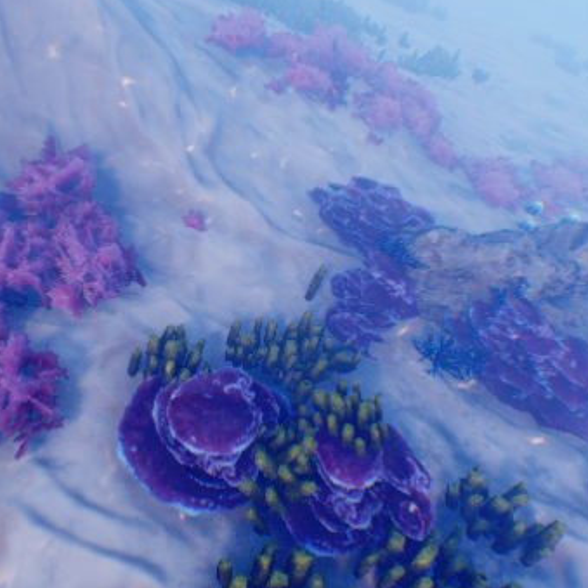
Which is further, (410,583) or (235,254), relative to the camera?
(235,254)

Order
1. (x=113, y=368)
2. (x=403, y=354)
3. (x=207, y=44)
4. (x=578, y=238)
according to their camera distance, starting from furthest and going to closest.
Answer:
(x=207, y=44) > (x=578, y=238) > (x=403, y=354) > (x=113, y=368)

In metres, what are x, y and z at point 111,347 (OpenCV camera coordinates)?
(-2.34, 0.68, 6.87)

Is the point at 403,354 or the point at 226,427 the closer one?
the point at 226,427

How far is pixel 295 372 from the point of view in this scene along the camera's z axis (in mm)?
7107

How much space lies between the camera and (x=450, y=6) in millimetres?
35808

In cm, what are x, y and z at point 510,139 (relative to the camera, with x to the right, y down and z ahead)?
(692, -503, 1879)

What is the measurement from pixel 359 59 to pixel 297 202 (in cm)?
574

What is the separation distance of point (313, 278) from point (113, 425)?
3.82 meters

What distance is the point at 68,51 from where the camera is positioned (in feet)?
27.0

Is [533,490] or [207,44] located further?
[207,44]

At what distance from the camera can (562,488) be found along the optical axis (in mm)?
7834

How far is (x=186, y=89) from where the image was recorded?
10.5 metres

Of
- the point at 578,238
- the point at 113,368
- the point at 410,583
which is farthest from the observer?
the point at 578,238

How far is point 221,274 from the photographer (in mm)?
8514

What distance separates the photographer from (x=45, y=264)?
6.97 meters

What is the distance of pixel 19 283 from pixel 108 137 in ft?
10.6

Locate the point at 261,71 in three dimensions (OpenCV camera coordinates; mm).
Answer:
(-820, -5211, 12895)

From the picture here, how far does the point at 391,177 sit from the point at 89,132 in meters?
7.09

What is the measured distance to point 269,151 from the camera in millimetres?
11371

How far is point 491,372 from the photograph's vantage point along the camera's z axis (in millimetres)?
8702

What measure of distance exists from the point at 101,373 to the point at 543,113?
849 inches

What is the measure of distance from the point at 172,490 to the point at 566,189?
14.3m
